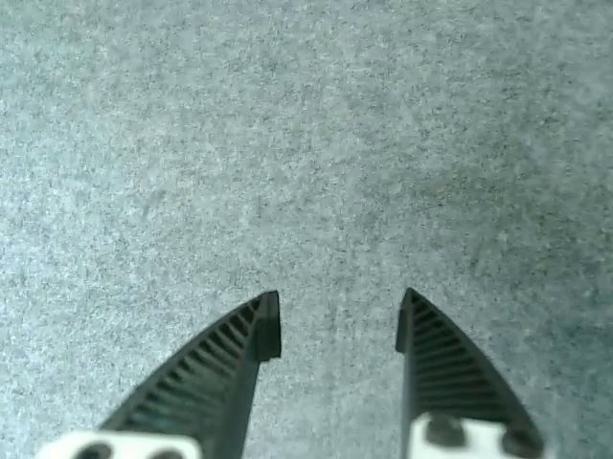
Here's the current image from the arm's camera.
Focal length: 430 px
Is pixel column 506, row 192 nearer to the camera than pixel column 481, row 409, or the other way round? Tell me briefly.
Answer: Pixel column 481, row 409 is closer to the camera.
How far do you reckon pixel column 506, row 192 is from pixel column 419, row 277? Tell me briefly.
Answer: It's about 7.2 cm.
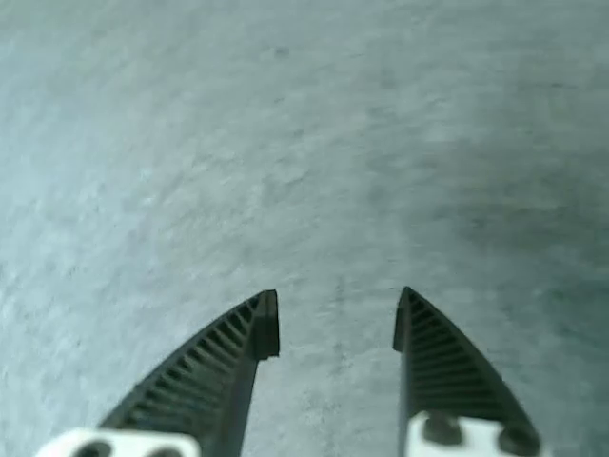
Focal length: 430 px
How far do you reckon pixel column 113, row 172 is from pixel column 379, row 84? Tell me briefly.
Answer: It's about 20.4 cm.
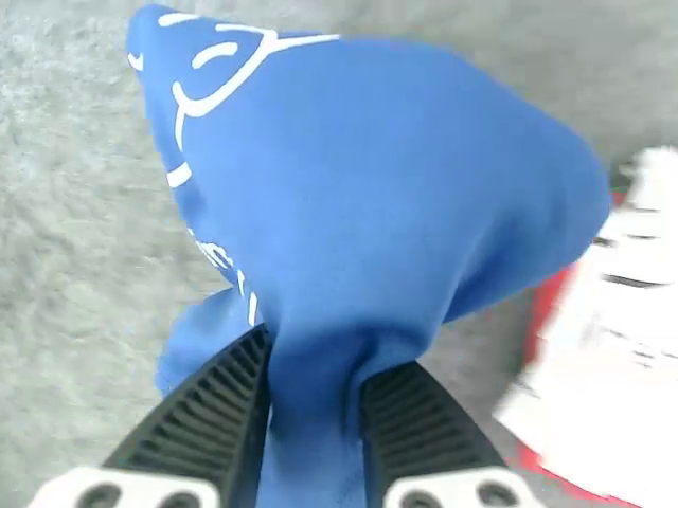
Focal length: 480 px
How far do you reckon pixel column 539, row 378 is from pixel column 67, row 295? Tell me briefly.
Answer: It's about 26.6 cm.
